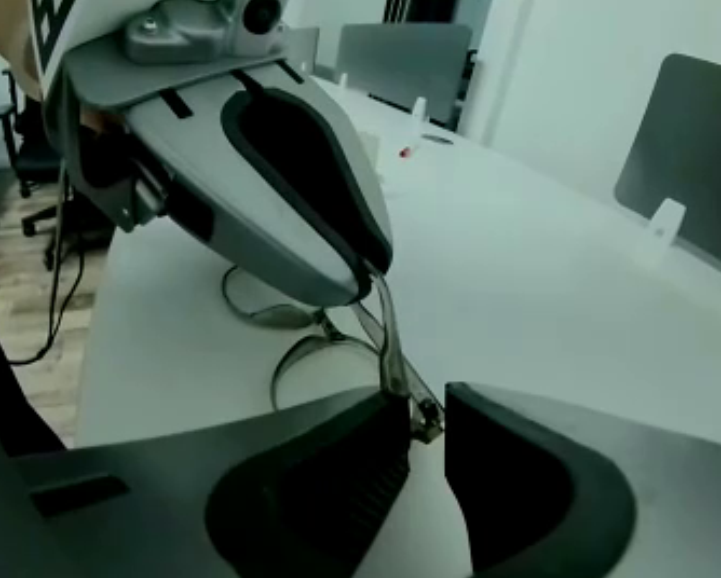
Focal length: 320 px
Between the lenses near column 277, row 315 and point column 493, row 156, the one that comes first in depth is the lenses near column 277, row 315.
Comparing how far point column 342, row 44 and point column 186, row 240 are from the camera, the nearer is point column 186, row 240.
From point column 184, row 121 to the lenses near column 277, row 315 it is 97 millimeters.
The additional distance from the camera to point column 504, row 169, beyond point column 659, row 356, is 339 millimeters.
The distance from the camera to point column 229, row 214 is 103 millimeters.
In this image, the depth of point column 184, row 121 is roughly 100 millimeters.
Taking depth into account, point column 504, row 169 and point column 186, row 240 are 502 millimeters apart.
